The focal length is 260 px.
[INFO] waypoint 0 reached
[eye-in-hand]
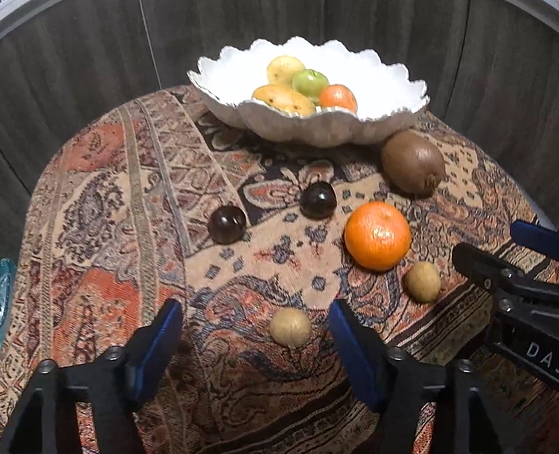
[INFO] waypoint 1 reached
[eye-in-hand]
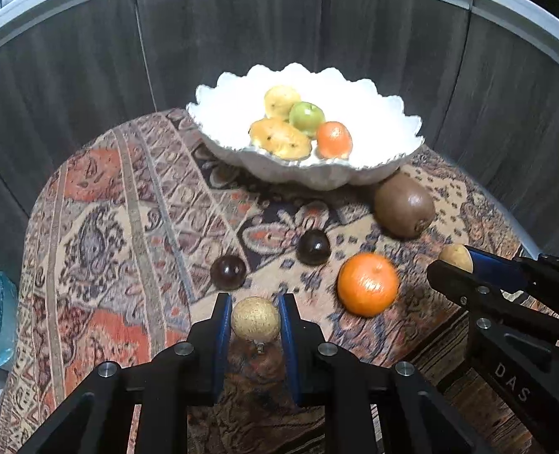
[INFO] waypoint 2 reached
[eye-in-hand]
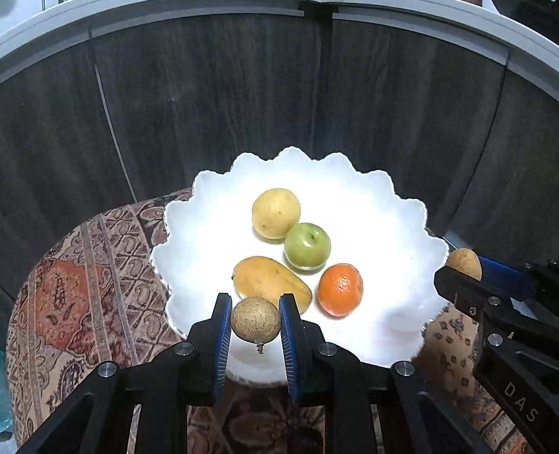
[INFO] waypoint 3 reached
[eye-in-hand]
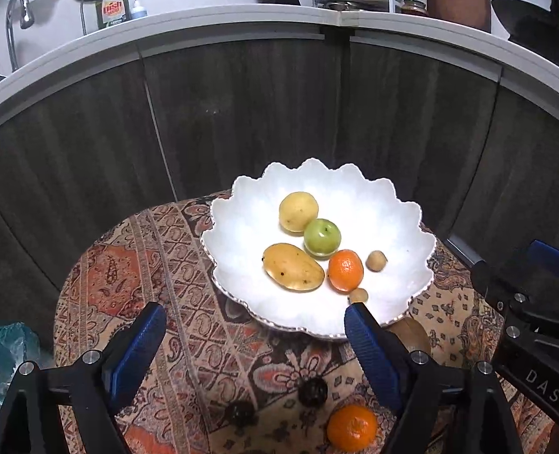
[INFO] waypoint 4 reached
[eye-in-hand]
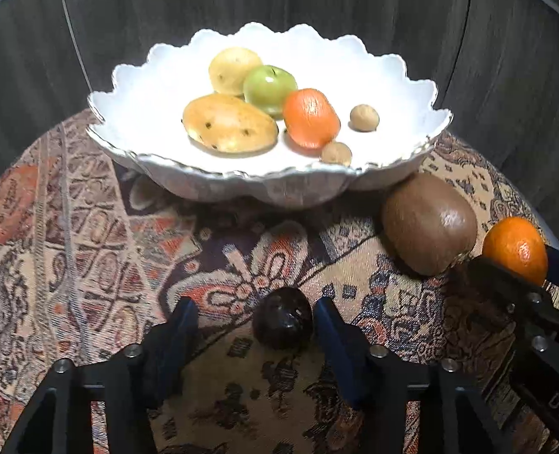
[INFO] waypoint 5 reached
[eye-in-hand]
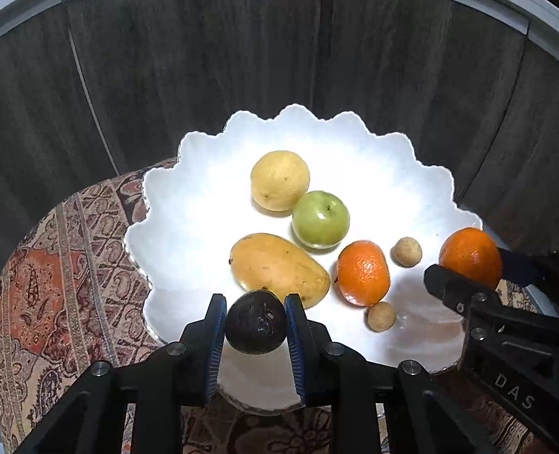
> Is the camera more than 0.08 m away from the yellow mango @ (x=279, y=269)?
yes
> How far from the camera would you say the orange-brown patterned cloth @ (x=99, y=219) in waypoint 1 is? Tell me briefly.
Somewhere near 0.22 m.
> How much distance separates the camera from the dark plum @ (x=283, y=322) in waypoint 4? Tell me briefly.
Estimated at 0.10 m.
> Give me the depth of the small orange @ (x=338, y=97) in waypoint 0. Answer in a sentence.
I'd say 0.25 m.
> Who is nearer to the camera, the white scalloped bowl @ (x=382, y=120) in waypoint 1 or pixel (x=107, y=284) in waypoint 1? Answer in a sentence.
Pixel (x=107, y=284) in waypoint 1 is in front.
